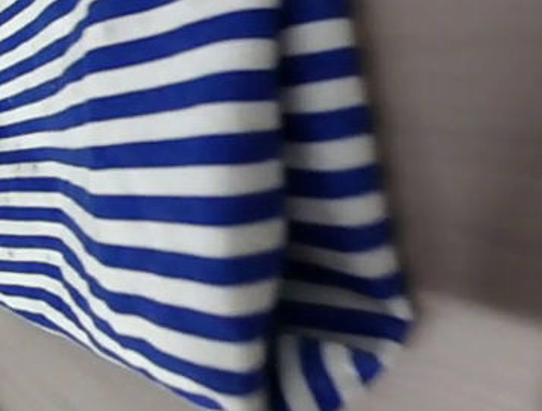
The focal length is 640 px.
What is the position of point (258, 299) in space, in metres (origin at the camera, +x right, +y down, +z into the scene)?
(-0.002, 0.016, 0.107)

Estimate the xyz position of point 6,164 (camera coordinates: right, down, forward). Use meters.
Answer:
(-0.087, -0.011, 0.195)

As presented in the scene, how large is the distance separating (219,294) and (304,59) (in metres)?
0.04

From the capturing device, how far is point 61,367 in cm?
25.0

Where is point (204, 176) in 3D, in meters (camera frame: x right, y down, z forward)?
(-0.011, -0.005, 0.104)

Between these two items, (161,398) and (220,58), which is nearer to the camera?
(220,58)

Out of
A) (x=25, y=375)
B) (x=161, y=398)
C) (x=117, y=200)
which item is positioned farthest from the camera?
(x=25, y=375)

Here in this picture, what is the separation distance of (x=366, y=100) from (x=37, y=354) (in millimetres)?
225

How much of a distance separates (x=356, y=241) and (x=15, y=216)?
0.14m

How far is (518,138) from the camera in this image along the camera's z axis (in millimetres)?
85

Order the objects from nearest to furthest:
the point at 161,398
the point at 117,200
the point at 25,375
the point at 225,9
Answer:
the point at 225,9
the point at 117,200
the point at 161,398
the point at 25,375

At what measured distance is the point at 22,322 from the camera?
0.892 ft

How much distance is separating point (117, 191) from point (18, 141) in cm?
8.4

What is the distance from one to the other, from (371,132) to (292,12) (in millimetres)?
23

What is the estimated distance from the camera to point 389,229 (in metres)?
0.10

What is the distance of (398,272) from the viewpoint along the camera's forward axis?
10.6cm

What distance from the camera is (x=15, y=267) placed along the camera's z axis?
0.676ft

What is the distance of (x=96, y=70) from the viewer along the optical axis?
120mm

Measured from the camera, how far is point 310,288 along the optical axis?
0.11 m

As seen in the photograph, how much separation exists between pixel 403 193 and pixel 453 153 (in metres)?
0.01

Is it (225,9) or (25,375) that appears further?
(25,375)

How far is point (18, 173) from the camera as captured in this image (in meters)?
0.19

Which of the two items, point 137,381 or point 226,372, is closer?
point 226,372
